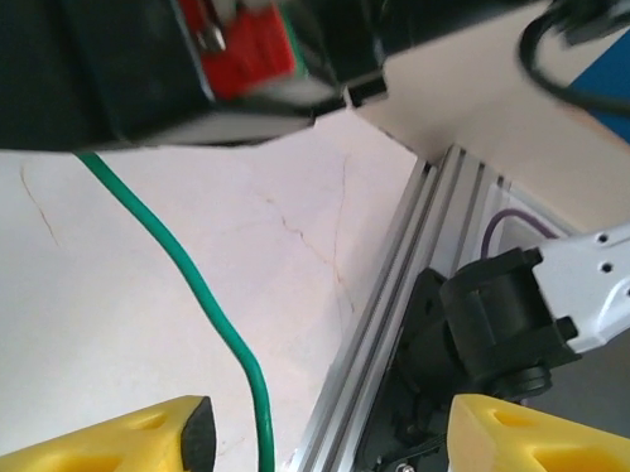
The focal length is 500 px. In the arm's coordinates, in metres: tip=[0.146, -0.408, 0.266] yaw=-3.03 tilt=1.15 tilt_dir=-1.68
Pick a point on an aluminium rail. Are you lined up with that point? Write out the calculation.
Aluminium rail: at (385, 312)
Where the gripper would land if lowered straight down: below the picture
Gap right in the picture ≈ 0.172 m
Gap up in the picture ≈ 0.179 m
Picture right, in the arm's axes = (cos(yaw), sin(yaw)) = (cos(-3.03), sin(-3.03)) = (-0.994, -0.111)
Picture up, in the arm's axes = (-sin(yaw), cos(yaw)) = (0.111, -0.994)
Move = gap right * picture right + gap up * picture up = 0.172 * (-0.994, -0.111) + 0.179 * (0.111, -0.994) = (-0.151, -0.197) m
New position = tip + move = (0.146, -0.408) + (-0.151, -0.197) = (-0.005, -0.605) m
Length of the move = sqrt((-0.151)^2 + (-0.197)^2) = 0.248 m
Lined up (within 0.02 m)? 0.248 >= 0.02, so no
